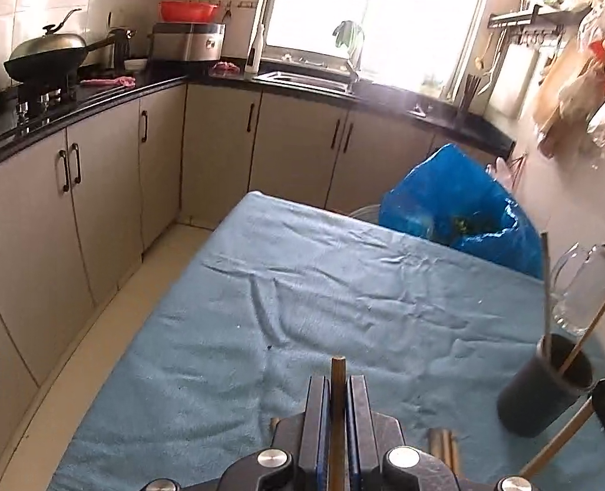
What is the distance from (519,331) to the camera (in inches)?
18.51

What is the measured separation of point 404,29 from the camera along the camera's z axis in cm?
171.4

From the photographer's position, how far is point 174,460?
0.809 ft

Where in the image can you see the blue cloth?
(247,276)

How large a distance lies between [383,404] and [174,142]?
1524mm

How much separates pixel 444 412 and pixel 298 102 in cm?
136.1

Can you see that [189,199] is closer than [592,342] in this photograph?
No

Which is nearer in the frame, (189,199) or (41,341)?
(41,341)

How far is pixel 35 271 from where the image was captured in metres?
0.826

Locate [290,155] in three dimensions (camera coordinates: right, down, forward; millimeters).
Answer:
(-56, -399, 1562)

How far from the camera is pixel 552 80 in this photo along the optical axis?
0.927 m

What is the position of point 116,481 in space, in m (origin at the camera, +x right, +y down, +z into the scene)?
(-0.156, 0.180, 0.216)

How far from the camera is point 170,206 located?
1.705 metres

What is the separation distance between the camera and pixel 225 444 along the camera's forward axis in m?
0.270

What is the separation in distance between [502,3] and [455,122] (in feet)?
2.706

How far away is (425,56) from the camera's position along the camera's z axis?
5.798 ft

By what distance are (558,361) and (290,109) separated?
4.536 ft

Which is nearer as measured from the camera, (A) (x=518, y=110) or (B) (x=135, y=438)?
(B) (x=135, y=438)
